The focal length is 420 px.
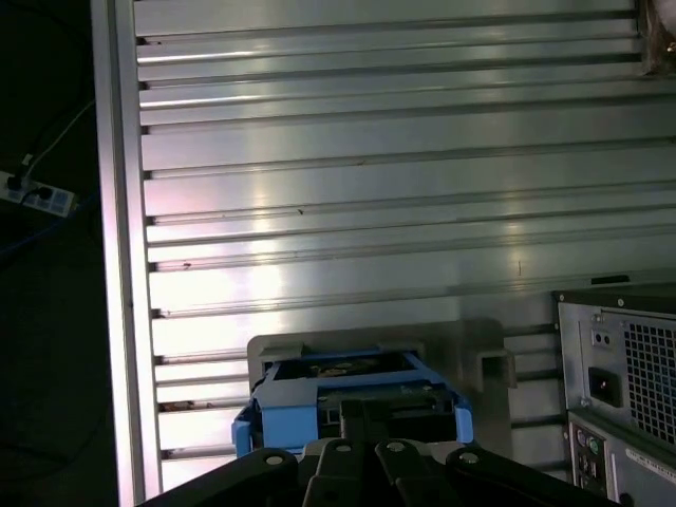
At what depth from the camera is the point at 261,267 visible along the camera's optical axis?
14.17 inches

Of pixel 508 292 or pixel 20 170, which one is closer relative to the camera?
pixel 508 292

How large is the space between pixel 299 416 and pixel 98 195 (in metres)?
1.200

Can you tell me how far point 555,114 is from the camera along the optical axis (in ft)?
1.213

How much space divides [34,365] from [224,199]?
1.136 meters

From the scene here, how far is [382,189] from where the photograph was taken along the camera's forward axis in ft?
1.196

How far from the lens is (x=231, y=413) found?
0.353 m

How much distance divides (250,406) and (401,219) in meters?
0.209

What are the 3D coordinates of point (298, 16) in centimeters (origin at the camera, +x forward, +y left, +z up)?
(36.8, 3.4, 21.5)

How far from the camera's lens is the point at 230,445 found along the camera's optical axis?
0.355 metres

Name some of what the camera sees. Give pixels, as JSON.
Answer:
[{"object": "disk", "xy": [338, 372]}]

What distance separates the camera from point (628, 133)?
0.371 meters

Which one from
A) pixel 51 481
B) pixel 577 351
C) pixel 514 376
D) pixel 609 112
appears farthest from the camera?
pixel 51 481

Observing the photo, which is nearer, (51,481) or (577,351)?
(577,351)

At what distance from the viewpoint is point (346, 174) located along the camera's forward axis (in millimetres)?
364

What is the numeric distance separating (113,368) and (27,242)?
105.7 centimetres

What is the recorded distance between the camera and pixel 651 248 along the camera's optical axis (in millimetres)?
367

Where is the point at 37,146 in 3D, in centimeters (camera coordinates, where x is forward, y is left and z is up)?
(117.2, 84.6, 32.1)
